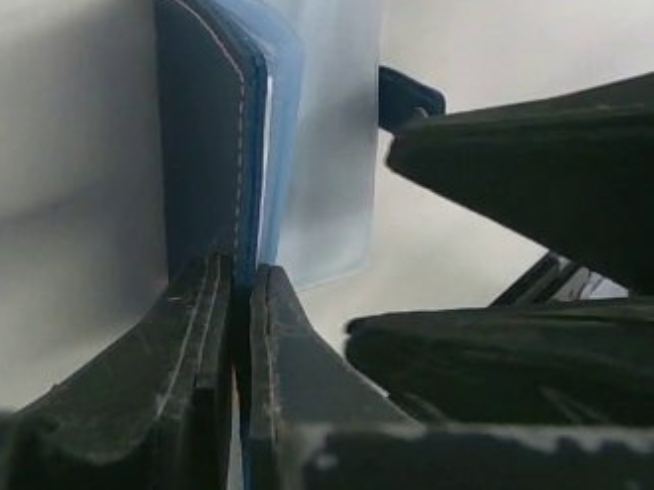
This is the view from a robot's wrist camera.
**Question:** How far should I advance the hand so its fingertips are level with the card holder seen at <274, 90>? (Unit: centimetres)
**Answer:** Something like 1.0 cm.

